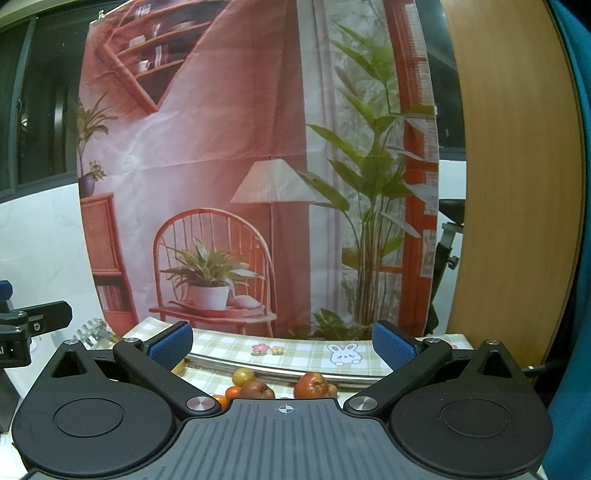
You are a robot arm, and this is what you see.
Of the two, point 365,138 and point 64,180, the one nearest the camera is point 365,138.
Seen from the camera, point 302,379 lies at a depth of 47.2 centimeters.
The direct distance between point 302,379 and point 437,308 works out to 96.1 centimeters.
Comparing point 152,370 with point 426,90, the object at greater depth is point 426,90.
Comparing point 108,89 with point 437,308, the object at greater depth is point 437,308.
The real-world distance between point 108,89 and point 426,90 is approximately 112.0 centimeters.
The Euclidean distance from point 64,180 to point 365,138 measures 153.5 centimeters.
